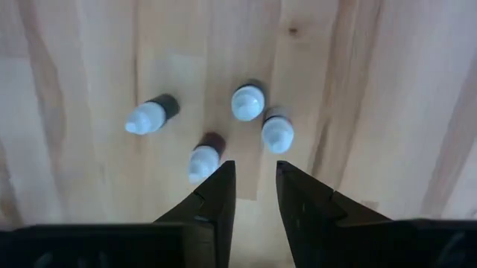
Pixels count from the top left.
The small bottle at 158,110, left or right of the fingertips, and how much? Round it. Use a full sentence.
The lateral offset of the small bottle at 158,110 from the gripper fingertips is 6 cm left.

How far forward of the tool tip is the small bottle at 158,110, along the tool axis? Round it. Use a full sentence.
The approach depth from the fingertips to the small bottle at 158,110 is about 4 cm.

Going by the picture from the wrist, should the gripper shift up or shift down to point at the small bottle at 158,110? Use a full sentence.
In the camera picture, the jaws need to travel toward the small bottle at 158,110 by going up.

